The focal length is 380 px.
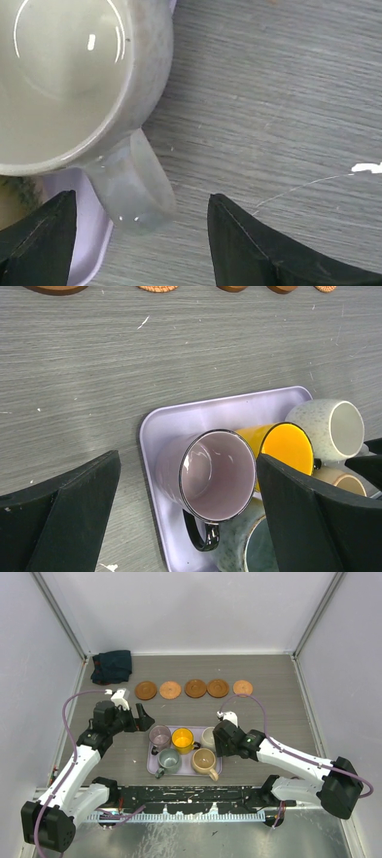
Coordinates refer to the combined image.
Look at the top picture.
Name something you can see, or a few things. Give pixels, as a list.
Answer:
- speckled cream cup (6, 35)

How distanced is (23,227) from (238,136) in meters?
0.131

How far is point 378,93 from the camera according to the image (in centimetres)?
20.6

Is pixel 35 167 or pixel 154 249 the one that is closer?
pixel 35 167

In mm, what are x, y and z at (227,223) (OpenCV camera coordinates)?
(11, 24, 113)

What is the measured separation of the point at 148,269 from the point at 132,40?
0.529 ft

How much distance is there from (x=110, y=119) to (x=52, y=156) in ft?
0.071

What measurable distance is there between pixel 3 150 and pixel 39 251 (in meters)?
0.038

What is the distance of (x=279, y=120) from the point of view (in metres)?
0.206

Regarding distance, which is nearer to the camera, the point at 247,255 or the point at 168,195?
the point at 247,255

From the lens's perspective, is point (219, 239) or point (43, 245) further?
point (219, 239)

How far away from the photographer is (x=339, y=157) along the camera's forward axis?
0.703 ft

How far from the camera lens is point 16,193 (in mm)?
153

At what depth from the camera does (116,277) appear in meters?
0.226

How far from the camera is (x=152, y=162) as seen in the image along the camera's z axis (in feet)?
0.446

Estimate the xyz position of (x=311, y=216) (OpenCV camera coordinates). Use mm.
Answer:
(67, 42, 223)

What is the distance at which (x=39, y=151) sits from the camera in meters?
0.115

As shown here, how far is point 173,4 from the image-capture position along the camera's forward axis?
177 millimetres
